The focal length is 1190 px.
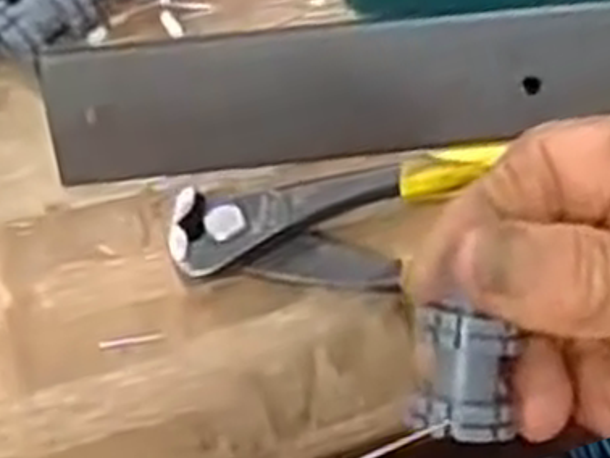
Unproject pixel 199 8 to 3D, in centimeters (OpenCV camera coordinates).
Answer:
(-3.3, -7.0, 38.4)

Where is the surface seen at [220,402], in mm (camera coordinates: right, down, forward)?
(-21, 44, 310)

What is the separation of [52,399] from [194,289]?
45 millimetres

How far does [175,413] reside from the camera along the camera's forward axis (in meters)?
0.309

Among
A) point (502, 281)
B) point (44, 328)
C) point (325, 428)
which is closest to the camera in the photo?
point (502, 281)

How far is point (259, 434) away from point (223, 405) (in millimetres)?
13

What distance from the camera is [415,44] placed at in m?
0.341

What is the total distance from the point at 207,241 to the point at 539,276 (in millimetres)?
115

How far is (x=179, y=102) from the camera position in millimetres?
350

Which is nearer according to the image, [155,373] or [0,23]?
[155,373]

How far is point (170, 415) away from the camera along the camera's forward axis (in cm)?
30.9

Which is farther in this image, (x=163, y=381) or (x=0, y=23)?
(x=0, y=23)

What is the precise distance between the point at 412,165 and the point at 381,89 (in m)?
0.030

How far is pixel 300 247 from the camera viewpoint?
12.87 inches

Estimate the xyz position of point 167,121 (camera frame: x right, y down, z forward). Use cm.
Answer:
(-3.9, -3.1, 35.1)

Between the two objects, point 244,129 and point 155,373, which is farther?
point 244,129

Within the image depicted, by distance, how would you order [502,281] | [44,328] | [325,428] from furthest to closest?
[44,328] → [325,428] → [502,281]

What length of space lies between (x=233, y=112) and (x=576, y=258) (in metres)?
0.141

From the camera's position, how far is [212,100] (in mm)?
350

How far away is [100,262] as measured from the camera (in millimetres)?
341

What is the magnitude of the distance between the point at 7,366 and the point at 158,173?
68 millimetres

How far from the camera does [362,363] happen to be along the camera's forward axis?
30.8cm

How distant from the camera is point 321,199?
1.074ft
